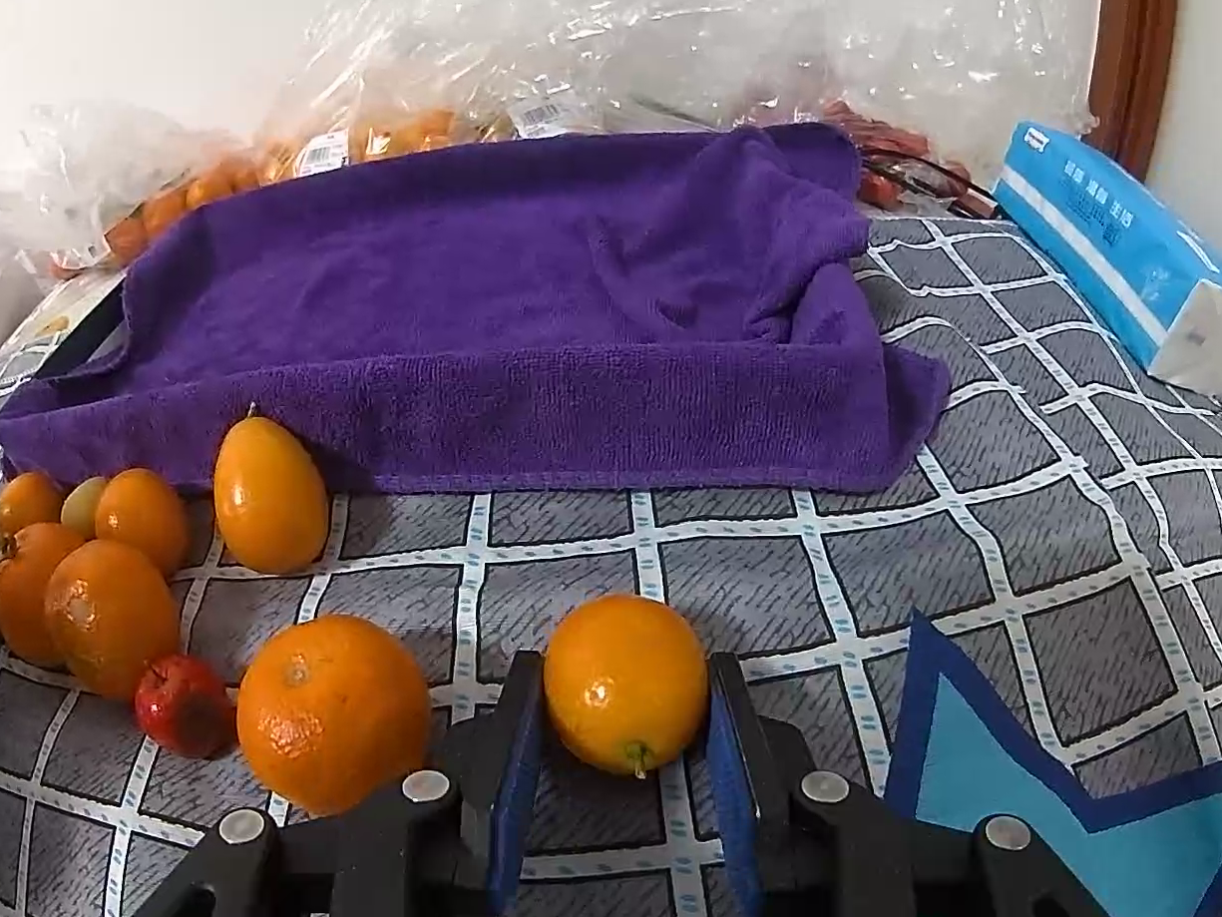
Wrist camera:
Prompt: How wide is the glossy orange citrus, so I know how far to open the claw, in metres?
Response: 0.029

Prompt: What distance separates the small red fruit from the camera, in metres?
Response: 0.105

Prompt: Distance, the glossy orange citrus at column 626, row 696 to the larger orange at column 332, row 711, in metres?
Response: 0.051

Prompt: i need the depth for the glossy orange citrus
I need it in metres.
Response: 0.098

